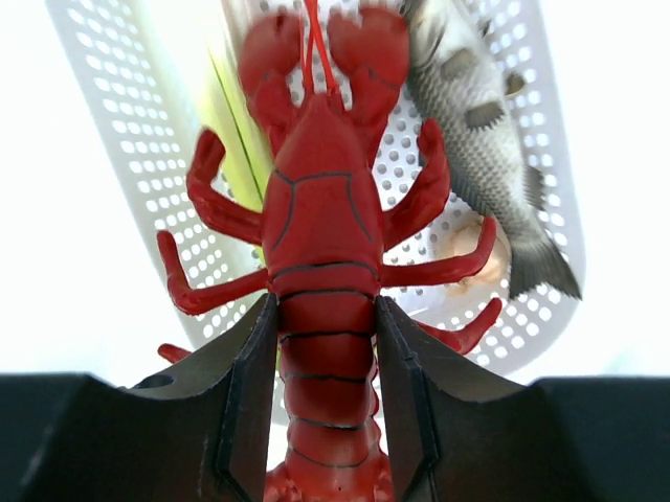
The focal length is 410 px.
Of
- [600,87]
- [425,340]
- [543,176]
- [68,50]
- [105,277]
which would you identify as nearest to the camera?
[425,340]

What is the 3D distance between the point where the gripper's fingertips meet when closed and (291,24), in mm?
131

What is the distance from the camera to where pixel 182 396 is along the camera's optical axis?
0.197 feet

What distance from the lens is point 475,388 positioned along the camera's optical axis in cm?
6.9

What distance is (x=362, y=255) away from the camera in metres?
0.142

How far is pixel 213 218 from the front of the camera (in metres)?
0.164

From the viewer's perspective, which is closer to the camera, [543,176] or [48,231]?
[543,176]

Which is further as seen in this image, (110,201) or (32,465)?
(110,201)

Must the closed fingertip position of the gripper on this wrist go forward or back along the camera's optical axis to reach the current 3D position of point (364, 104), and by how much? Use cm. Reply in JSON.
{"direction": "forward", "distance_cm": 2.3}

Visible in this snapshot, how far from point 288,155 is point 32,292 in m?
0.283

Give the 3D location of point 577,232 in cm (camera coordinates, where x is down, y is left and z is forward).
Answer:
(-1.2, -13.1, 22.0)

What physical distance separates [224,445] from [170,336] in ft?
0.915

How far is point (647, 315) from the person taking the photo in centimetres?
31.8

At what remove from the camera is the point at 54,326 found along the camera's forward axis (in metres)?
0.322

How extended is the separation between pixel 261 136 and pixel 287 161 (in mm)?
109

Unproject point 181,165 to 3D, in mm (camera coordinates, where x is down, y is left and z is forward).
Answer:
(-59, 103, 270)

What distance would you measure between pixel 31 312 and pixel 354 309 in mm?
309

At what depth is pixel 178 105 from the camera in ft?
0.900

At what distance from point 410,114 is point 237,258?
159mm

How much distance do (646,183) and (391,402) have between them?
0.297 m

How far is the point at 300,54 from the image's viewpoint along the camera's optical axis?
186 mm

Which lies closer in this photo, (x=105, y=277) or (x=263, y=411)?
(x=263, y=411)

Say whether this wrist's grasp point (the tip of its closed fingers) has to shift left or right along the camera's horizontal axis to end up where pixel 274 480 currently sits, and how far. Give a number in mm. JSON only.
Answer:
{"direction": "left", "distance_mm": 19}

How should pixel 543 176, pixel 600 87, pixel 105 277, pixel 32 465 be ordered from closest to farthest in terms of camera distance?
pixel 32 465 → pixel 543 176 → pixel 600 87 → pixel 105 277

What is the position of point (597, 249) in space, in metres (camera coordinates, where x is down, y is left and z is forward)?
(-0.004, -0.198, 0.307)

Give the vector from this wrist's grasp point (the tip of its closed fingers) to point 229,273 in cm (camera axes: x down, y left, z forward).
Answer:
(-0.6, 7.5, 14.4)

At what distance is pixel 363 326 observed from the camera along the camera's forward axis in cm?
13.7
